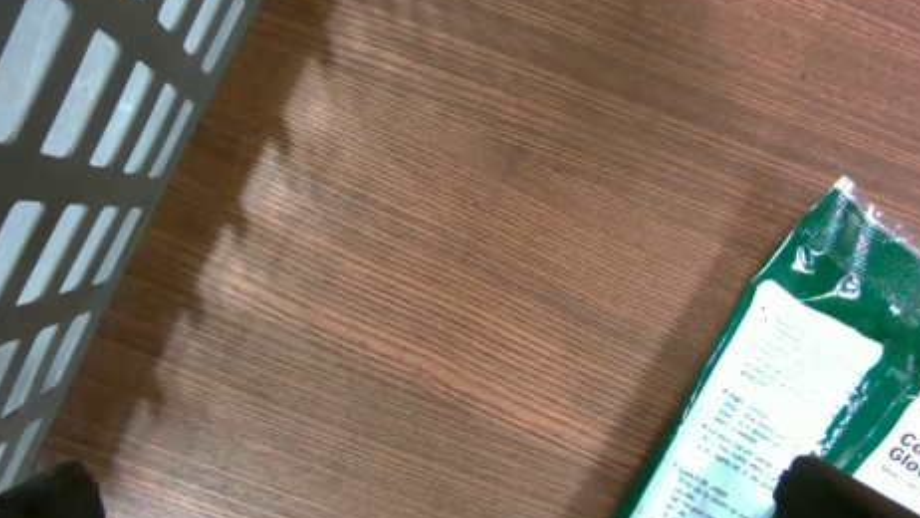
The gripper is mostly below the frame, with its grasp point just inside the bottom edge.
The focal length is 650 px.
Question: The packet: how far in front of the fingers, along the direction the hand points in centimeters? Answer in a sentence.
Answer: The remaining forward travel before the fingers are even with the packet is 13.3 cm.

Question: Where does the packet sit, left or right, with respect to the gripper? Answer in a sentence.
Answer: To line up with the packet, the gripper must shift right.

